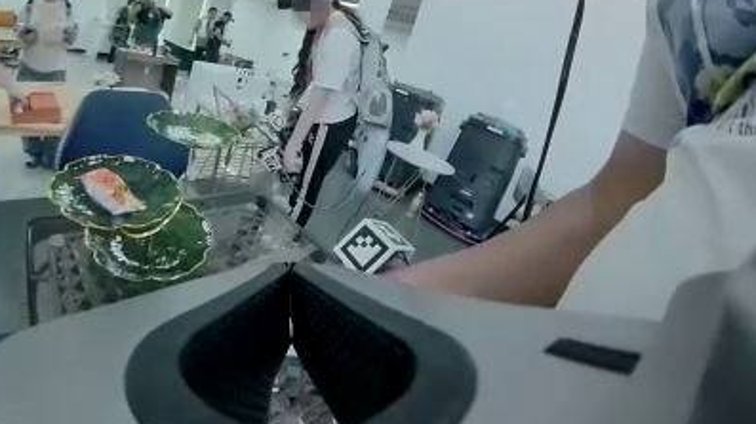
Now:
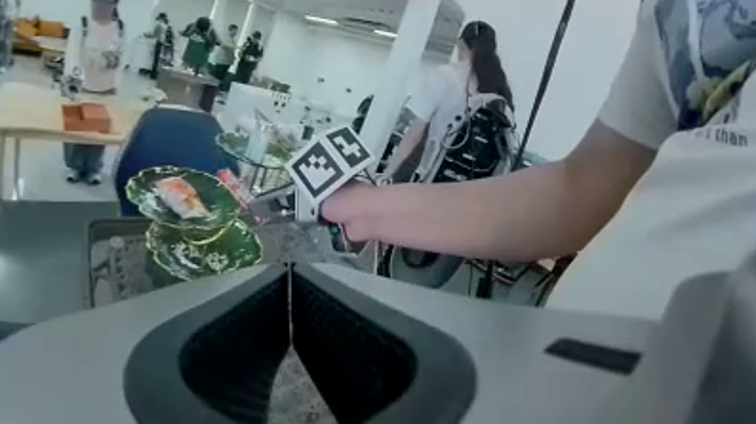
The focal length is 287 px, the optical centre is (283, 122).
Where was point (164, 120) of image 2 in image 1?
[107, 104]
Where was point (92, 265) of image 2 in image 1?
[33, 267]
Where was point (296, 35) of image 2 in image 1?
[257, 9]
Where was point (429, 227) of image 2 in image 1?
moved
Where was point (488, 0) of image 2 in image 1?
out of view
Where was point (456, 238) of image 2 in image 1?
moved
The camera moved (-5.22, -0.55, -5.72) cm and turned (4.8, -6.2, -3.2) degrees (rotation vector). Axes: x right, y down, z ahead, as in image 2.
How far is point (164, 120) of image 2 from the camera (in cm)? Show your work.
Match in image 1: (107, 104)
Lens distortion: too large to triangulate
Depth by eye: about 92.4 cm
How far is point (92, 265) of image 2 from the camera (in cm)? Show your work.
Match in image 1: (33, 267)
Lens distortion: too large to triangulate
Depth by eye: about 45.9 cm
